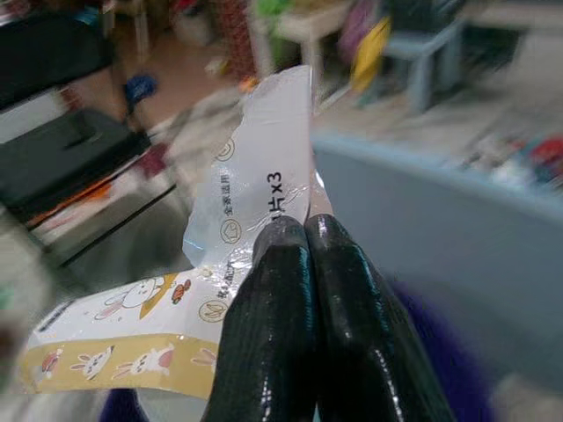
What is the depth value of the wrapper near 221,281 (millimeters)?
=> 124
I'm wondering how far the surface at 295,166 is from the wrapper near 221,281. Answer in millimeters.
=> 47
What's the 3D distance the surface at 79,193 to the surface at 180,280 (millimeters)?
=> 929
Is the surface at 180,280 farther from the camera than the surface at 300,246, or is it the other way around?
=> surface at 180,280
closer one? the surface at 79,193 / the surface at 120,381
=> surface at 120,381
For this image, determine the depth of the surface at 240,186. Answer in millimeters.
=> 131
